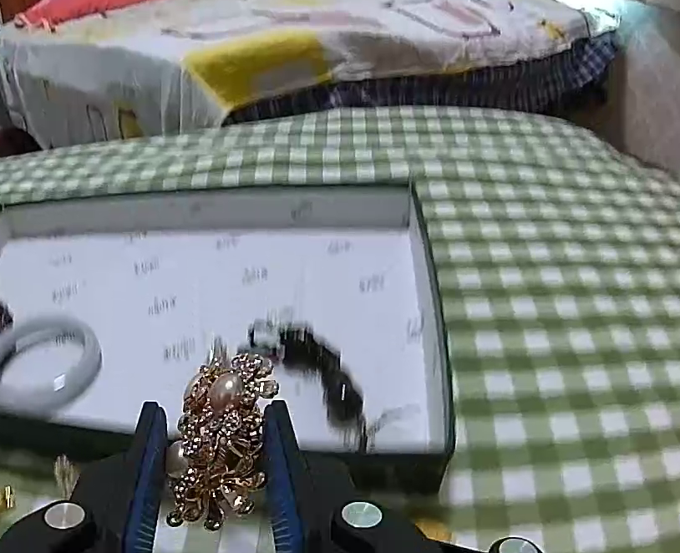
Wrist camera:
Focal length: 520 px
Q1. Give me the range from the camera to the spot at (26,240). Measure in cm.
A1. 36.5

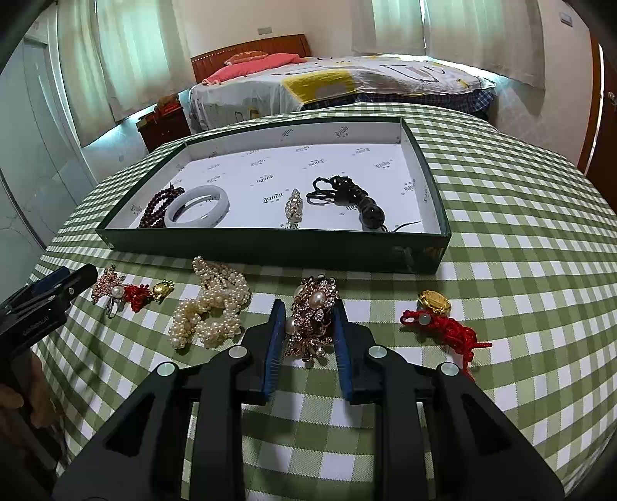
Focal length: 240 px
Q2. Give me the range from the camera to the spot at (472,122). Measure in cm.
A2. 38.1

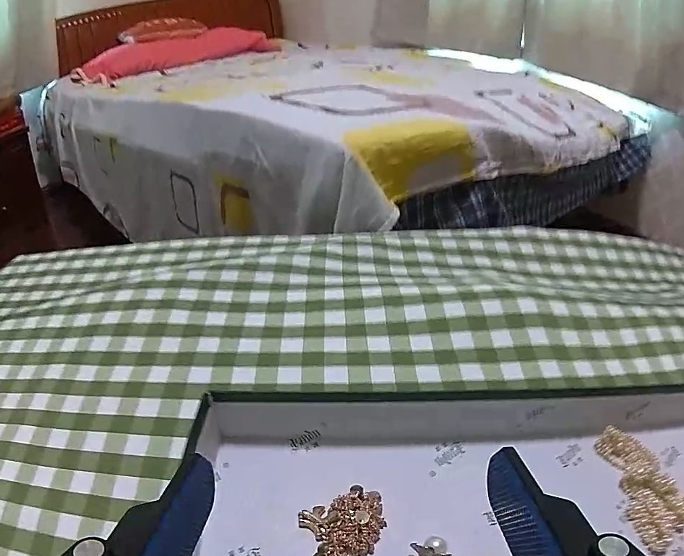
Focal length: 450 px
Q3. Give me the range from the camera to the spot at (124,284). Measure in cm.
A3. 35.2

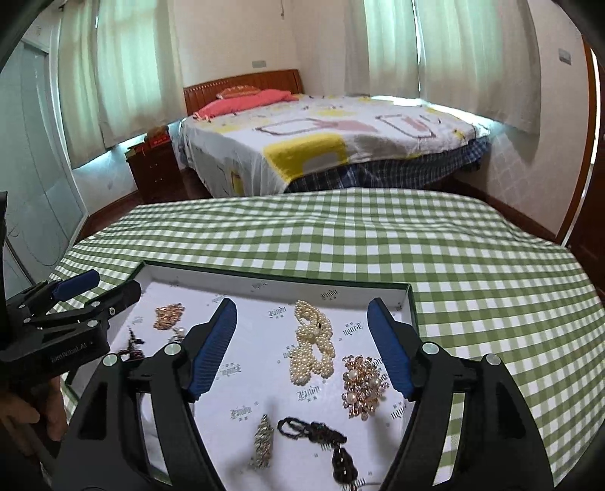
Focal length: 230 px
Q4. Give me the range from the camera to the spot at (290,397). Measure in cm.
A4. 16.0

